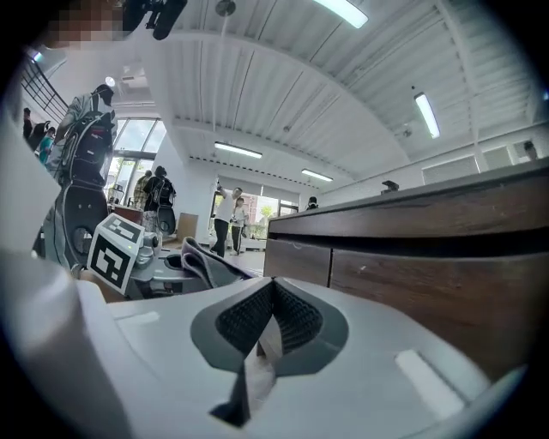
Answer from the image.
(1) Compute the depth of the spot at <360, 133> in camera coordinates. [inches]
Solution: 87.9 in.
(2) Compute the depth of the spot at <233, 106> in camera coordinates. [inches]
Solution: 78.3 in.
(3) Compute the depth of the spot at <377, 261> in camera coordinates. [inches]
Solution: 6.6 in.
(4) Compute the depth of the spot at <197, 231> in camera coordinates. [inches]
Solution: 152.8 in.
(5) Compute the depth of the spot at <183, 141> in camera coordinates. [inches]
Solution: 115.6 in.
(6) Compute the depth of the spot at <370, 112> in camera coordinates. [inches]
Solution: 60.0 in.
